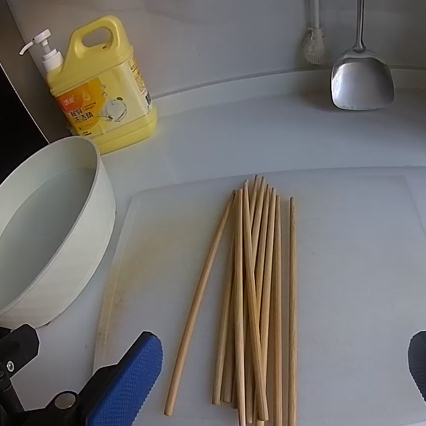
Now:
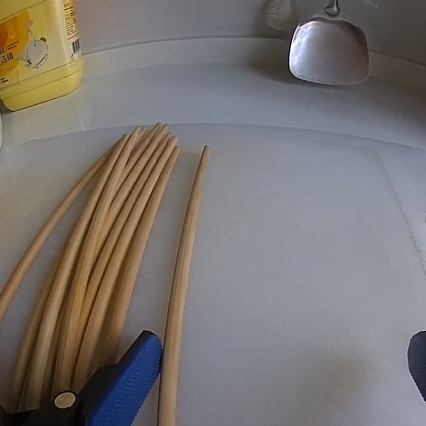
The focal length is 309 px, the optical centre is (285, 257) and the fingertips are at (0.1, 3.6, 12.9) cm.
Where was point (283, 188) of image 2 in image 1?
[345, 221]
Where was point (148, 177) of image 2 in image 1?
[268, 221]
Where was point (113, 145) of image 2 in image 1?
[231, 196]
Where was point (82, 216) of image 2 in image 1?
[235, 252]
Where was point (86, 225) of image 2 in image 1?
[242, 261]
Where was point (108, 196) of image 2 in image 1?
[248, 238]
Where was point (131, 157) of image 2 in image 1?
[251, 207]
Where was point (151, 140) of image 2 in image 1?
[259, 192]
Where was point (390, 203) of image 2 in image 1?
[413, 220]
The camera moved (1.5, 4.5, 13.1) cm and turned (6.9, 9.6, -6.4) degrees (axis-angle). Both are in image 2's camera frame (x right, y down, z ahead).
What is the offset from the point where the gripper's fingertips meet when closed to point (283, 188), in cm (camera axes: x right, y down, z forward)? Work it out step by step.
In image 1: (345, 221)
Lens distortion: small
Without the rotation = (345, 221) rotated by (-6.9, -9.6, 6.4) degrees = (294, 263)
Shift in y = 263 - 188 = 75 px
Pixels from centre = 263 - 257 = 6 px
Depth = (focal length · move down - pixels from centre · move ahead) / shift = (309 · 4.5 - 6 · 13.1) / 75 = (1390.5 - 78.6) / 75 = 1311.9 / 75 = 17.5 cm
Right of the camera = (x - centre x) · depth / focal length = (283 - 285) · 17.5 / 309 = -0.1 cm
Down from the camera = (y - centre y) · depth / focal length = (188 - 257) · 17.5 / 309 = -3.9 cm
Offset = (right, down, depth) - fingertips = (-0.1, -3.9, 17.5) - (0.1, 3.6, 12.9) = (-0.2, -7.5, 4.6) cm
Between the fingers? no
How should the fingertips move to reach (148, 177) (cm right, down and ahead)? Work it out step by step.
In image 1: (268, 221)
Lens distortion: too large to triangulate
Depth ≈ 16.6 cm
Right of the camera ≈ -8.1 cm
Down from the camera ≈ -4.8 cm
Offset = (right, down, depth) - fingertips = (-8.1, -4.8, 16.6) - (0.1, 3.6, 12.9) = (-8.2, -8.4, 3.7) cm
Between the fingers? no
